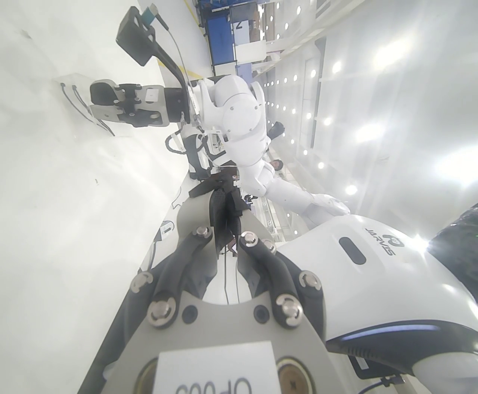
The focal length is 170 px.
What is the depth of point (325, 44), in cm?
447.4
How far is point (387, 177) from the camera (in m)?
3.853
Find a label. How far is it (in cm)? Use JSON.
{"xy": [215, 369], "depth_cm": 4.8}
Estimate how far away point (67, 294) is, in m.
0.237
